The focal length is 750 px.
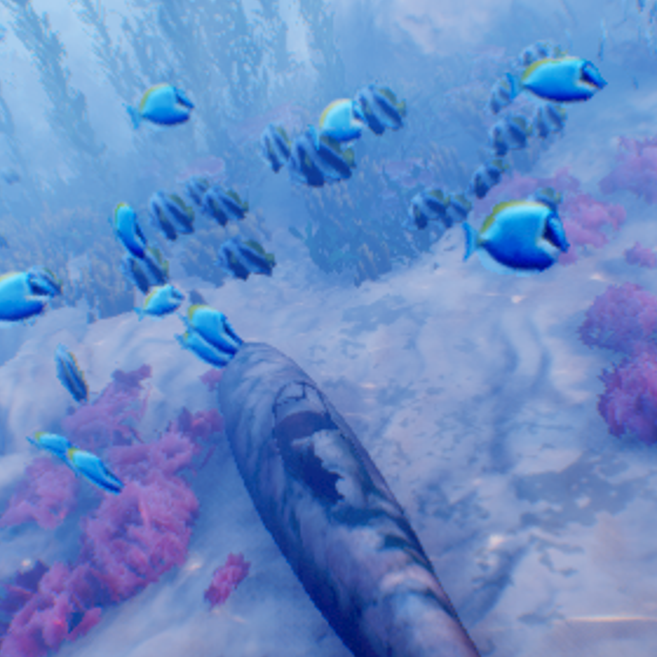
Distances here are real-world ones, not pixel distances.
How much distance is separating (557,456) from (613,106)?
30.8 ft

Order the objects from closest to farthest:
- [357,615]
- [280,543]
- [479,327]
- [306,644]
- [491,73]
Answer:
[357,615] < [306,644] < [280,543] < [479,327] < [491,73]

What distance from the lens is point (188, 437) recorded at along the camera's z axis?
9646 millimetres

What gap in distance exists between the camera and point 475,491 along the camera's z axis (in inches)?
284

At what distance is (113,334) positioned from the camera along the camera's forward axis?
1253cm

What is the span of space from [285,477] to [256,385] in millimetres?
2290

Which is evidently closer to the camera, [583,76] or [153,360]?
[583,76]

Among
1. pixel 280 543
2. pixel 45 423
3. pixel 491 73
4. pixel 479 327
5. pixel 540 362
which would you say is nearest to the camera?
pixel 280 543

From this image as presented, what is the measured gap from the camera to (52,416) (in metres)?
11.3

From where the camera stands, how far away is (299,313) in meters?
12.4

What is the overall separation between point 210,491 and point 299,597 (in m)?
2.67

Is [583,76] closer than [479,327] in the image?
Yes

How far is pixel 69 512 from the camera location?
30.4 ft

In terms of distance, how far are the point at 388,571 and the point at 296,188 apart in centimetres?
1122

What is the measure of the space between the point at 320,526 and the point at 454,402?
3.32 meters

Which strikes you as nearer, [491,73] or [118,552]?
[118,552]

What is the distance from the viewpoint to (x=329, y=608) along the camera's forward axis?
19.5ft

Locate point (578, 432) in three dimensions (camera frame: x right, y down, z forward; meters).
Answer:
(2.59, 1.09, 7.72)

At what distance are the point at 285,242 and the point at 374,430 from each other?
6.32 m

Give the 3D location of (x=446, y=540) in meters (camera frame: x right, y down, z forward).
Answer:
(1.05, 1.88, 6.59)

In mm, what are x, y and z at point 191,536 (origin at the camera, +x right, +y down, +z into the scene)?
(-1490, 2269, 8162)

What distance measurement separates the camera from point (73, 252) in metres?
15.8

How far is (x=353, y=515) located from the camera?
620 cm
